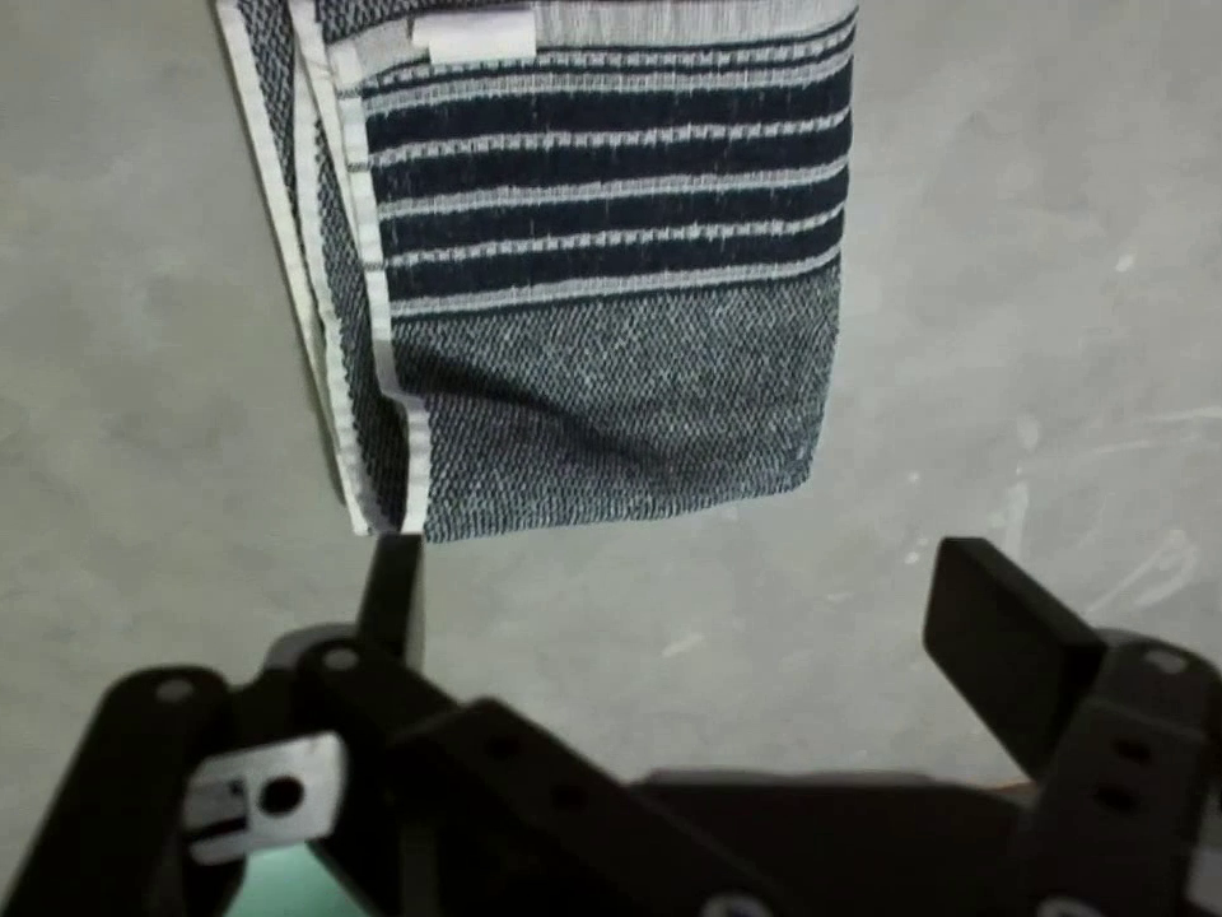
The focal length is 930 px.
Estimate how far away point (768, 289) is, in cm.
36.5
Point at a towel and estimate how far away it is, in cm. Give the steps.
Location: (555, 205)
Endpoints: (285, 270), (839, 270)
Size in the image = 839 - 285 = 554 px
Real size: about 21.6 cm
Depth = focal length * real size / size in the image = 930 * 21.6 / 554 = 36.3 cm
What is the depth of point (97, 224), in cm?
36.4
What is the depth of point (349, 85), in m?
0.310
